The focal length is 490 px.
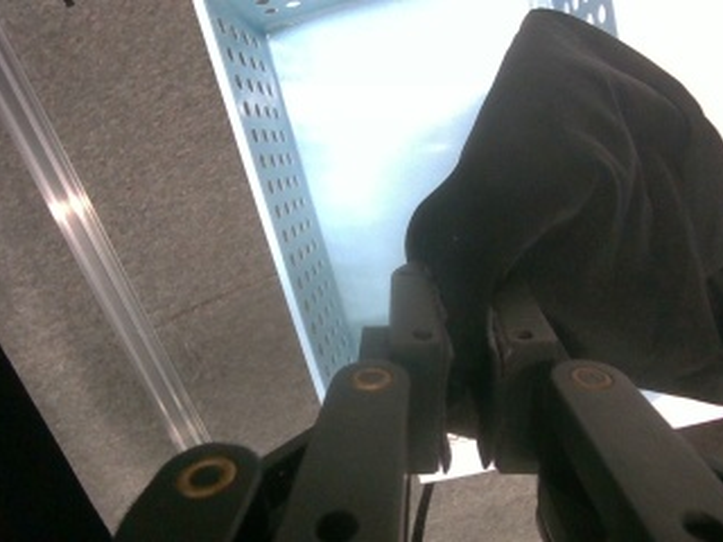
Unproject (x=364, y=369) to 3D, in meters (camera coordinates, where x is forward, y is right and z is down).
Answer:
(0.075, 0.001, 0.015)

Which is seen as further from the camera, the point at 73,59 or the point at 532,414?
the point at 73,59

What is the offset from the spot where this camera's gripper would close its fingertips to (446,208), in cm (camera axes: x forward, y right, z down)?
(0.8, 0.2, -2.3)

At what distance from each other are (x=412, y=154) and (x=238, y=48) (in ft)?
0.42

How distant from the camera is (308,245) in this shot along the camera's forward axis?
33.2 cm

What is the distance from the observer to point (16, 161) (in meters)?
1.05

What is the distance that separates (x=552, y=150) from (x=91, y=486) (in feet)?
4.82

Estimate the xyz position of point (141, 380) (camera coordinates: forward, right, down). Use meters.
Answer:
(1.173, -0.504, 0.253)

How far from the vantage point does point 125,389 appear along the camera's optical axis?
1.19 m

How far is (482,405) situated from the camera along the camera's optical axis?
86 mm

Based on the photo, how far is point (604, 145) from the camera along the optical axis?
0.436ft

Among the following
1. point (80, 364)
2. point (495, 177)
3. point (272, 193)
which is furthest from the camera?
point (80, 364)

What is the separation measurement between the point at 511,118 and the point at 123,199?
3.539 ft

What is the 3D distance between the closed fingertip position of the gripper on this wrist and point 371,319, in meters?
0.27

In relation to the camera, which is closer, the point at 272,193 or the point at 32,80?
the point at 272,193

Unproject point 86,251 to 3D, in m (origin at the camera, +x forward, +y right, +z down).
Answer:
(1.094, -0.582, -0.041)

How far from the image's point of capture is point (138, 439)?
122.2 cm

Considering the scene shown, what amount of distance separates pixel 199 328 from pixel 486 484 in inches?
30.32

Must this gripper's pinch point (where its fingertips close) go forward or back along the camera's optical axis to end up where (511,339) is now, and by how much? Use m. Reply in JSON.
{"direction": "back", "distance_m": 0.035}

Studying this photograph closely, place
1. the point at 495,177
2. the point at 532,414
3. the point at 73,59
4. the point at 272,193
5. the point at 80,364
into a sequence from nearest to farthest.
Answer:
the point at 532,414
the point at 495,177
the point at 272,193
the point at 73,59
the point at 80,364

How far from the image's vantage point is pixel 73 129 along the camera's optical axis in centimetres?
102.6

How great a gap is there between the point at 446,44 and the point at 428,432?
0.985 ft

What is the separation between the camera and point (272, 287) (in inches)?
42.70

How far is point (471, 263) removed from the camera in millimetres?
107

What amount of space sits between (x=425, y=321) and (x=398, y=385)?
19 millimetres

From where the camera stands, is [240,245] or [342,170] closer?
[342,170]

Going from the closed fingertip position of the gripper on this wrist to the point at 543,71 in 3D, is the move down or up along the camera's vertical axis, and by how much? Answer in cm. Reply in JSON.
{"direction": "up", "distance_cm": 6.4}
